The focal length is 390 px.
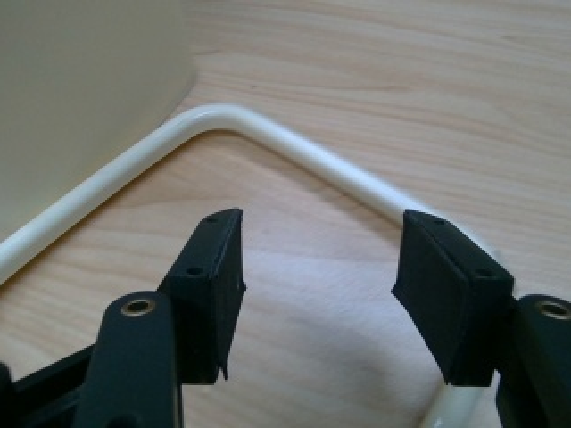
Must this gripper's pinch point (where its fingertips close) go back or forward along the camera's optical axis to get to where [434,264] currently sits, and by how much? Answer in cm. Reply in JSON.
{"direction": "back", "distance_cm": 3.0}

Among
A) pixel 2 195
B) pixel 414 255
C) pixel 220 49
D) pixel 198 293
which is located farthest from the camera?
pixel 220 49

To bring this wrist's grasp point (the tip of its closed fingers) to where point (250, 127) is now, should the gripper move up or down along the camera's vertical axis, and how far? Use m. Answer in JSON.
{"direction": "up", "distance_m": 0.047}

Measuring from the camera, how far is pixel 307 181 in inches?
6.82

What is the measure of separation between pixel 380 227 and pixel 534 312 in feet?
0.305

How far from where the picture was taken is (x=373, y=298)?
141 mm

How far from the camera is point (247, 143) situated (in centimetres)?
19.0

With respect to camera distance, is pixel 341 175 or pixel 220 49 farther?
pixel 220 49

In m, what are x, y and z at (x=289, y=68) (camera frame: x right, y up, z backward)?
(0.003, 0.083, -0.220)

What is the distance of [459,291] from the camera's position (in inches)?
2.82

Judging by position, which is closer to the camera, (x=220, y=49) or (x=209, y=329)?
(x=209, y=329)

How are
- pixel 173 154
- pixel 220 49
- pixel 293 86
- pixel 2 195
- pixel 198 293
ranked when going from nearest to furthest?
1. pixel 198 293
2. pixel 2 195
3. pixel 173 154
4. pixel 293 86
5. pixel 220 49

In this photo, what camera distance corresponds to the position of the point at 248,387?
12.8 cm

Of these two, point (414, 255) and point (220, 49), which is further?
point (220, 49)

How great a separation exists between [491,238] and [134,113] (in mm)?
165

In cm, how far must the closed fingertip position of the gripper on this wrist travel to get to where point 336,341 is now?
4.4

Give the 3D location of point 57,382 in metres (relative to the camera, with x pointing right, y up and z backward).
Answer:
(-0.037, -0.028, -0.064)

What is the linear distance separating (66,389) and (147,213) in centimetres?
11.3

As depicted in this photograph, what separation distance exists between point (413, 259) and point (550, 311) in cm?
3.2

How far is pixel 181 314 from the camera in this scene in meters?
0.073

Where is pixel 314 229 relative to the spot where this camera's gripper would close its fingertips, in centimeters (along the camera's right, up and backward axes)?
(0.2, 0.0, -4.7)

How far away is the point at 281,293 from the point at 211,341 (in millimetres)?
72

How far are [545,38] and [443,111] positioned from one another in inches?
3.49

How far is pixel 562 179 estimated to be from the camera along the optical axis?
0.534 ft

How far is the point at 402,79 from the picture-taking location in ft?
0.679

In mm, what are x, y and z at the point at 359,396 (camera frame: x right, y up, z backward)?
(24, -58, -123)

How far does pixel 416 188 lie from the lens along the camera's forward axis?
167mm
